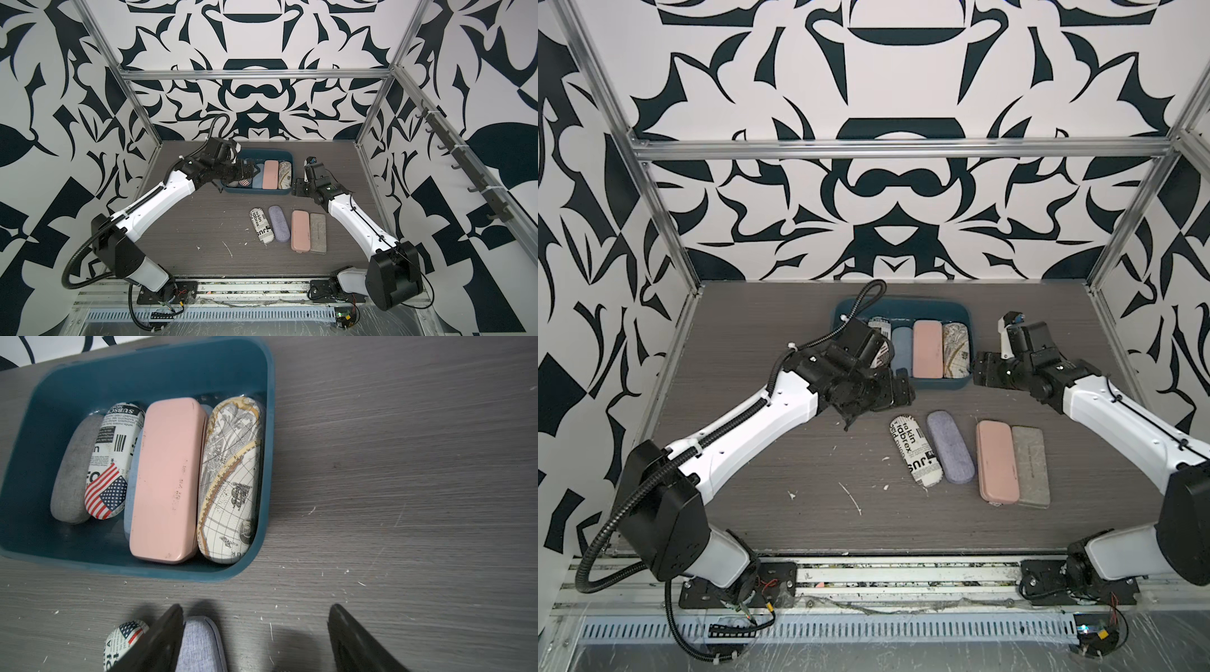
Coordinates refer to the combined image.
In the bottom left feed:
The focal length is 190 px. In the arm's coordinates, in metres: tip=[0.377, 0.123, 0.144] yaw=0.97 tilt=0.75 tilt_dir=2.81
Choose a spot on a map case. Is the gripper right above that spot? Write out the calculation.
Map case: at (233, 481)
Going straight down, the gripper lands at: (286, 582)
Gap right in the image ~ -0.040 m
Gap up in the image ~ 0.090 m
Image right, in the arm's axes = (cos(yaw), sin(yaw)) = (cos(0.97), sin(0.97)) = (0.565, 0.825)
Image up, in the arm's axes = (-sin(yaw), cos(yaw)) = (-0.825, 0.565)
Move = gap right * image right + gap up * image up = -0.040 * (0.565, 0.825) + 0.090 * (-0.825, 0.565) = (-0.097, 0.018) m
Target = tip + move = (0.377, 0.123) + (-0.097, 0.018) = (0.280, 0.141) m
Distance to move = sqrt((-0.097)**2 + 0.018**2) = 0.099 m
Lined up (within 0.02 m)? 0.099 >= 0.02, so no
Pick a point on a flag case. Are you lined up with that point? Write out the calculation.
Flag case: at (113, 460)
Going straight down, the gripper lands at: (286, 582)
Gap right in the image ~ -0.223 m
Gap up in the image ~ 0.142 m
Image right, in the arm's axes = (cos(yaw), sin(yaw)) = (cos(0.97), sin(0.97)) = (0.565, 0.825)
Image up, in the arm's axes = (-sin(yaw), cos(yaw)) = (-0.825, 0.565)
Move = gap right * image right + gap up * image up = -0.223 * (0.565, 0.825) + 0.142 * (-0.825, 0.565) = (-0.243, -0.104) m
Target = tip + move = (0.377, 0.123) + (-0.243, -0.104) = (0.134, 0.019) m
Distance to move = sqrt((-0.243)**2 + (-0.104)**2) = 0.264 m
Lined up (within 0.02 m)? 0.264 >= 0.02, so no
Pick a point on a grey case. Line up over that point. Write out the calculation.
Grey case: at (73, 475)
Going straight down, the gripper lands at: (286, 582)
Gap right in the image ~ -0.287 m
Gap up in the image ~ 0.127 m
Image right, in the arm's axes = (cos(yaw), sin(yaw)) = (cos(0.97), sin(0.97)) = (0.565, 0.825)
Image up, in the arm's axes = (-sin(yaw), cos(yaw)) = (-0.825, 0.565)
Move = gap right * image right + gap up * image up = -0.287 * (0.565, 0.825) + 0.127 * (-0.825, 0.565) = (-0.267, -0.165) m
Target = tip + move = (0.377, 0.123) + (-0.267, -0.165) = (0.110, -0.042) m
Distance to move = sqrt((-0.267)**2 + (-0.165)**2) = 0.314 m
Lined up before moving (within 0.02 m)? 0.314 >= 0.02, so no
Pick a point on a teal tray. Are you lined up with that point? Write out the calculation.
Teal tray: at (269, 423)
Going straight down, the gripper lands at: (286, 582)
Gap right in the image ~ -0.006 m
Gap up in the image ~ 0.143 m
Image right, in the arm's axes = (cos(yaw), sin(yaw)) = (cos(0.97), sin(0.97)) = (0.565, 0.825)
Image up, in the arm's axes = (-sin(yaw), cos(yaw)) = (-0.825, 0.565)
Move = gap right * image right + gap up * image up = -0.006 * (0.565, 0.825) + 0.143 * (-0.825, 0.565) = (-0.121, 0.076) m
Target = tip + move = (0.377, 0.123) + (-0.121, 0.076) = (0.256, 0.199) m
Distance to move = sqrt((-0.121)**2 + 0.076**2) = 0.143 m
Lined up (within 0.02 m)? 0.143 >= 0.02, so no
